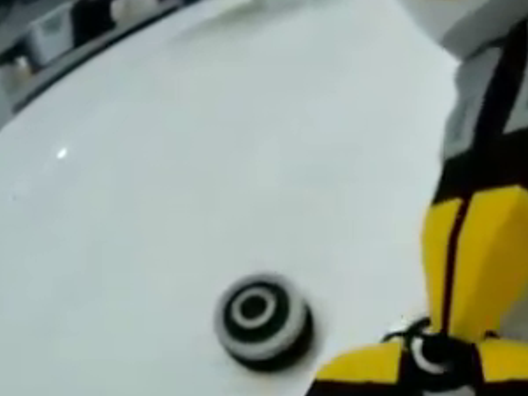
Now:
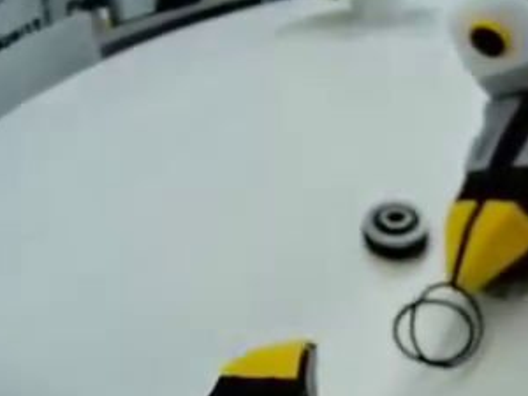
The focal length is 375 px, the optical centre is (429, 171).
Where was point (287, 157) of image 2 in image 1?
[149, 211]
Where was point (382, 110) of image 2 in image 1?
[267, 116]
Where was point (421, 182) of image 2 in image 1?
[307, 220]
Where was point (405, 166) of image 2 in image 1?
[287, 197]
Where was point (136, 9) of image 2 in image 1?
[54, 50]
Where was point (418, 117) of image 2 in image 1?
[310, 116]
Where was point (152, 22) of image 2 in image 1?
[71, 59]
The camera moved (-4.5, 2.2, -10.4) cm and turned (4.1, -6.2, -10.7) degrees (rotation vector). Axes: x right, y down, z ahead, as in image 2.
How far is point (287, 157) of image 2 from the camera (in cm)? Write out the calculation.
Same point in image 1: (149, 211)
Lens distortion: too large to triangulate
Estimated depth ≈ 33.3 cm
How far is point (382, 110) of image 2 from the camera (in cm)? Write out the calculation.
Same point in image 1: (267, 116)
Lens distortion: too large to triangulate
Estimated depth ≈ 42.5 cm
